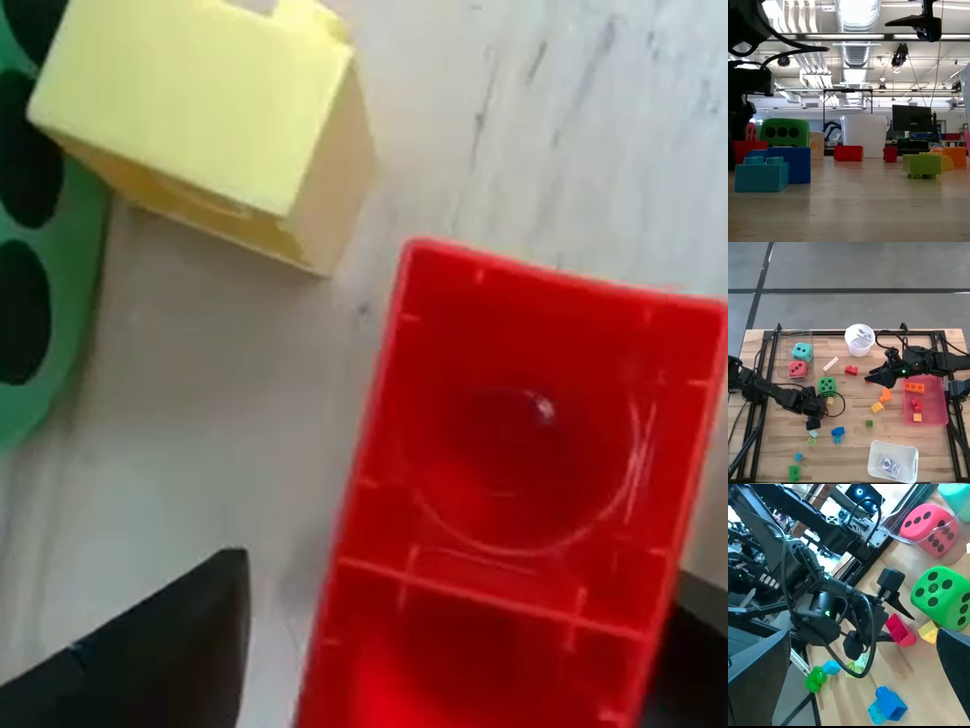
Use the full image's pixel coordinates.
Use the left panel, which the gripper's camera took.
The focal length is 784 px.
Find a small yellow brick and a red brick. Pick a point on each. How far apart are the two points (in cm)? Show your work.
Small yellow brick: pixel (218, 116), depth: about 8.0 cm
Red brick: pixel (514, 579), depth: about 8.4 cm
Gap in the image plane: about 5.8 cm
Depth gap = 8.4 - 8.0 = 0.4 cm
Distance = sqrt(gap in the image plane^2 + depth gap^2) = sqrt(5.8^2 + 0.4^2) = 5.8 cm
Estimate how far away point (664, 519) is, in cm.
7.5
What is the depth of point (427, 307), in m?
0.079
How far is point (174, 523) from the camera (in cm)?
11.4
